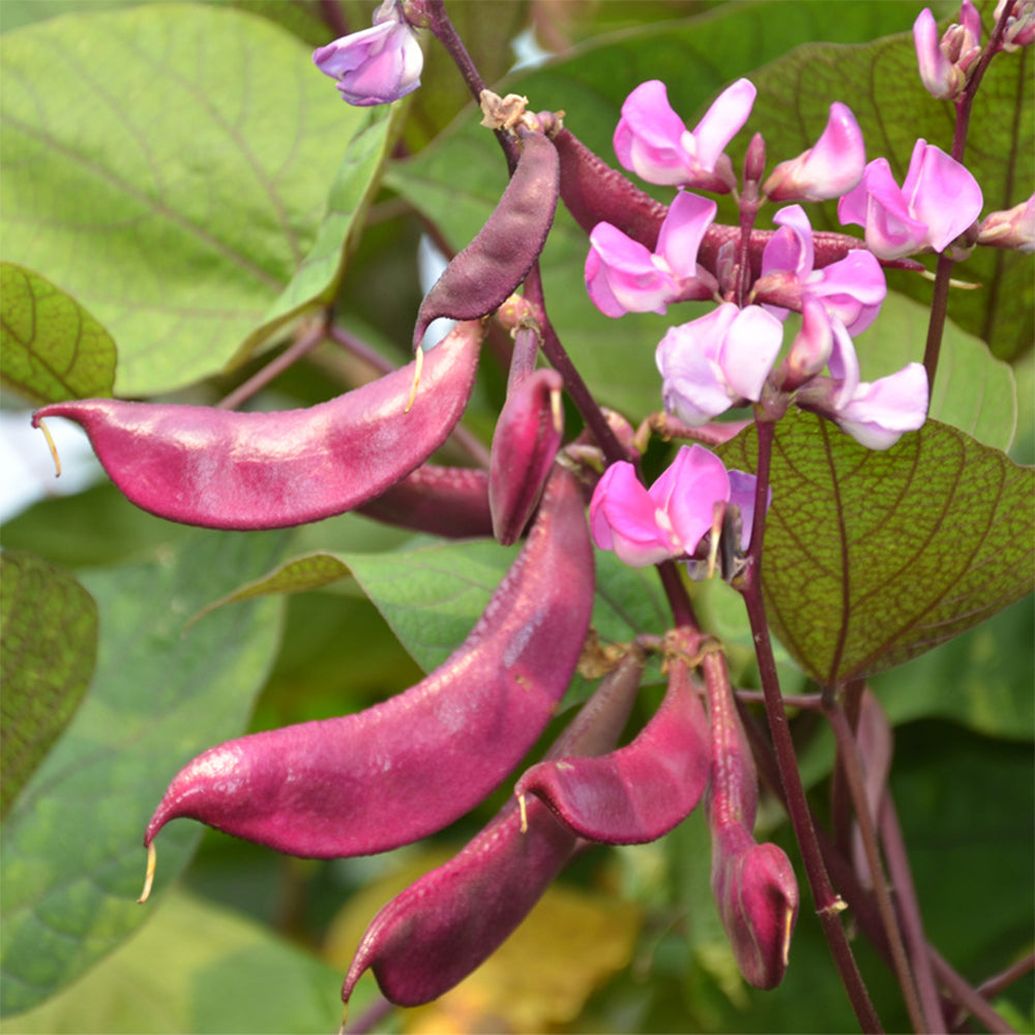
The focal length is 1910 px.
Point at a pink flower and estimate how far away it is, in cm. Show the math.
Location: (666, 507)
Endpoints: (591, 528), (755, 480)
Size in the image = √((755 − 591)² + (528 − 480)²) = 171 px
Actual size ≈ 2.6 cm
Depth = focal length × actual size / size in the image = 1910 × 2.6 / 171 = 29.0 cm
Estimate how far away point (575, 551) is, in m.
0.320
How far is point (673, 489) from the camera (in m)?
0.294
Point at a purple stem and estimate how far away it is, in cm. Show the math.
Location: (788, 757)
Endpoints: (759, 421), (866, 1030)
Size in the image = √((866 − 759)² + (1030 − 421)²) = 618 px
Actual size ≈ 9.5 cm
Depth = focal length × actual size / size in the image = 1910 × 9.5 / 618 = 29.4 cm
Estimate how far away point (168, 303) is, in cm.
45.3
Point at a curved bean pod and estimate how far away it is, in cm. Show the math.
Location: (414, 727)
Endpoints: (147, 845), (591, 593)
Size in the image = √((591 − 147)² + (845 − 593)²) = 511 px
Actual size ≈ 8.1 cm
Depth = focal length × actual size / size in the image = 1910 × 8.1 / 511 = 30.3 cm
